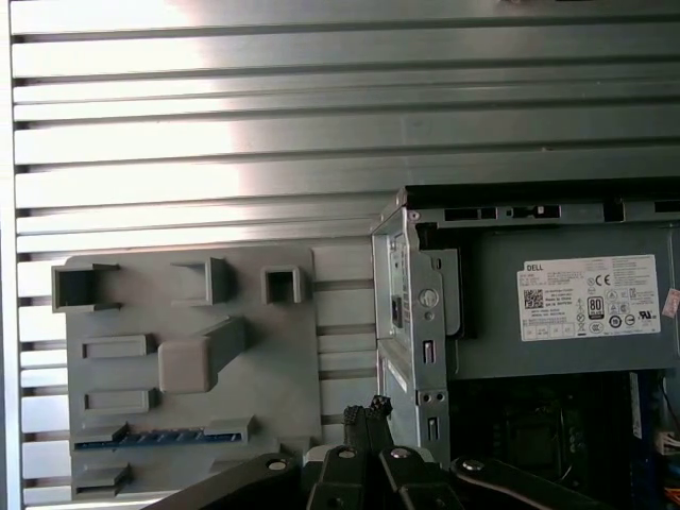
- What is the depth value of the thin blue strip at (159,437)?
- roughly 0.352 meters
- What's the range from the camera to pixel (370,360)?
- roughly 0.377 meters
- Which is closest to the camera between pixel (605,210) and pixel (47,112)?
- pixel (605,210)
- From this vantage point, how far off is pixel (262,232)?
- roughly 0.379 meters
